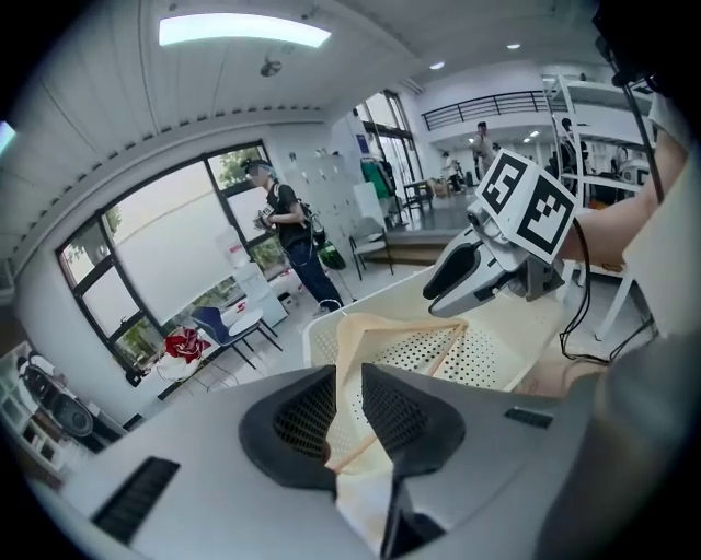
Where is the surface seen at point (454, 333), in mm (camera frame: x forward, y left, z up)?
(319, -231, -111)

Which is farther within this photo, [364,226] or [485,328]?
[364,226]

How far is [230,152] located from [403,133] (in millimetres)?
5347

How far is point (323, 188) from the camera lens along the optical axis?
217.8cm

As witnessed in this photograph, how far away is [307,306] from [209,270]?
1523mm

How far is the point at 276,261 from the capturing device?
266.0 cm

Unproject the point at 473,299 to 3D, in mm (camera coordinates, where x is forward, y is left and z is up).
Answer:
(155, -136, -18)

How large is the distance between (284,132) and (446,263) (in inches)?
126.45

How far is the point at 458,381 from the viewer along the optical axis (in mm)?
235

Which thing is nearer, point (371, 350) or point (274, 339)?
point (371, 350)

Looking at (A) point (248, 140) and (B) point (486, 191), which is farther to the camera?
(A) point (248, 140)

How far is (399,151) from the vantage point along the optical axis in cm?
432.0

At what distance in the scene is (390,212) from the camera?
386.2 centimetres

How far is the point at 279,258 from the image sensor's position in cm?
269.5

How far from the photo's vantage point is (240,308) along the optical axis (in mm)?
1713

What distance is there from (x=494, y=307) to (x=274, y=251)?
283.8 cm

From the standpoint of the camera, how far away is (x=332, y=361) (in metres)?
0.304

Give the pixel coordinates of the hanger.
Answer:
(377,328)
